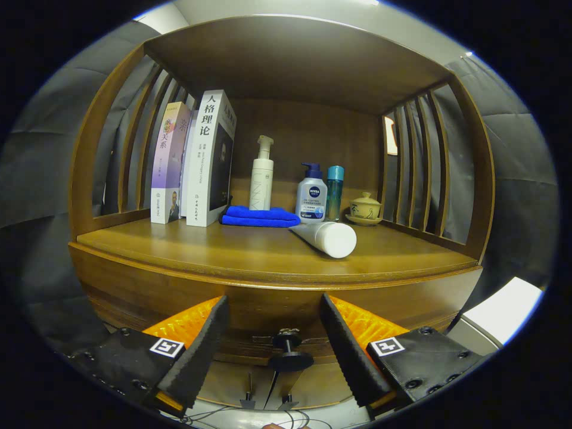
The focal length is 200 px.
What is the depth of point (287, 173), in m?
0.469
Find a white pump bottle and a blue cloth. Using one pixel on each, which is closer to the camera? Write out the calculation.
White pump bottle: pixel (261, 180), depth ≈ 37.4 cm
Blue cloth: pixel (274, 218), depth ≈ 33.0 cm
Comparison: 33.0 < 37.4
Closer to the camera: blue cloth
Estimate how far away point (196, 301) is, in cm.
14.0
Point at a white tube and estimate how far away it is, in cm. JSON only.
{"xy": [332, 237], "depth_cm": 18.3}
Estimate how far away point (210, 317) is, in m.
0.104
